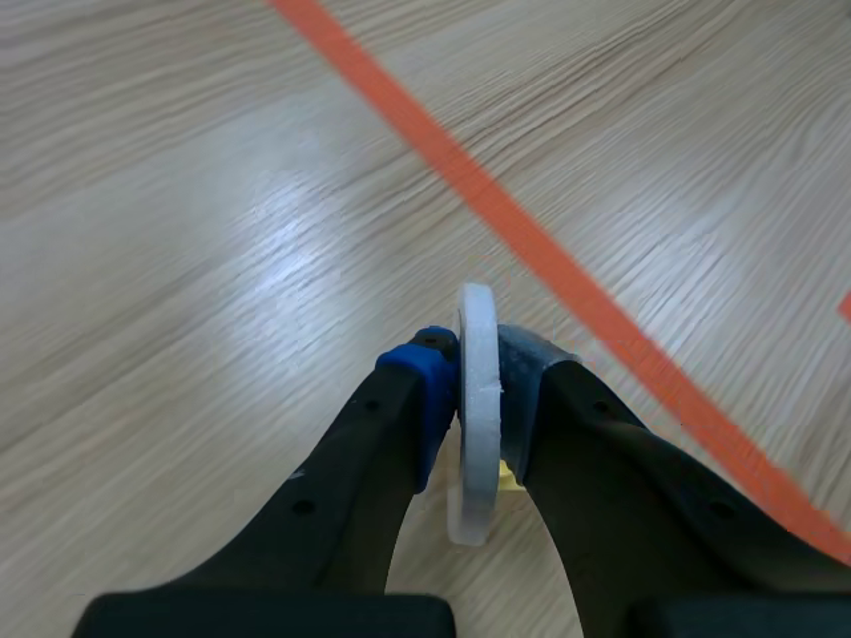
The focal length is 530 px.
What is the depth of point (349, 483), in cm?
9.0
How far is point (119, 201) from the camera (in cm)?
18.8
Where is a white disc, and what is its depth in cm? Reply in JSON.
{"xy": [474, 488], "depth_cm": 12.8}
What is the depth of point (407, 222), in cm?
21.3
